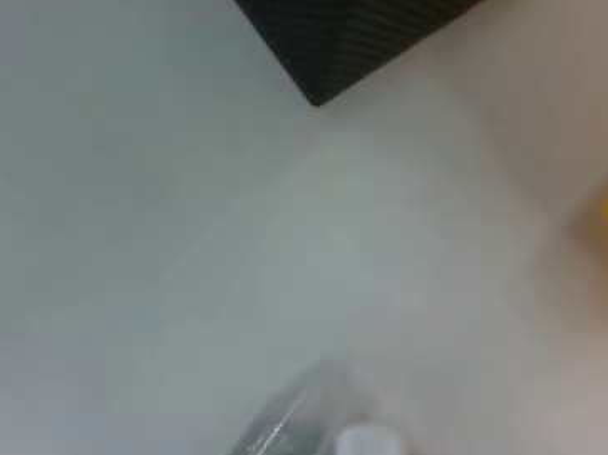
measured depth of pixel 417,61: 24 centimeters
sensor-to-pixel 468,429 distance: 23 centimeters
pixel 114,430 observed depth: 22 centimeters
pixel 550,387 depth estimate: 23 centimeters
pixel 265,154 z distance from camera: 24 centimeters
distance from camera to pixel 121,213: 23 centimeters
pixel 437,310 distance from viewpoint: 23 centimeters
